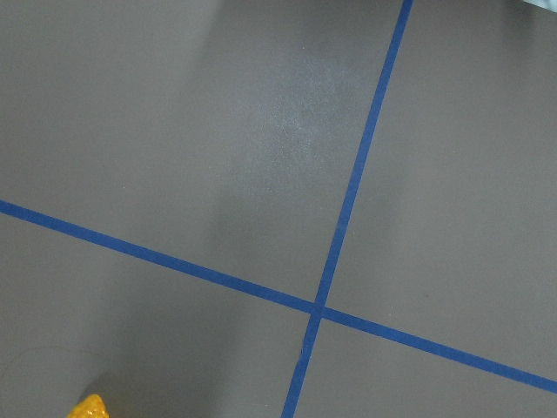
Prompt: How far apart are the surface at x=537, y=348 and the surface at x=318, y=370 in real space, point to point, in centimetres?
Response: roughly 20.7 centimetres

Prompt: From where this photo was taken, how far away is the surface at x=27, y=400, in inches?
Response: roughly 12.6 inches

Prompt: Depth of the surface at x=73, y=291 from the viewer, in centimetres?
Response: roughly 34.1 centimetres

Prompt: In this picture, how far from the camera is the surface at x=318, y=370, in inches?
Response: roughly 13.6 inches

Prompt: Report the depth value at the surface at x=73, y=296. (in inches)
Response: roughly 13.4 inches

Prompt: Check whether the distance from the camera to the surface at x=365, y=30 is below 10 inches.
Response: no

